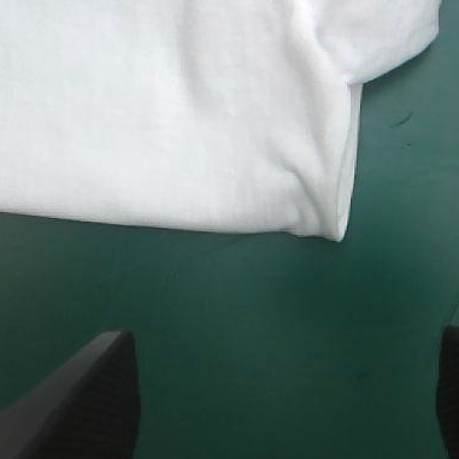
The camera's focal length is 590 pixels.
If this photo were flipped horizontally, which side would the white T-shirt near 137,89 be on, right or left?
right
Is the short sleeve near 374,3 neither left of the centre nor in the exact middle of the photo?
yes
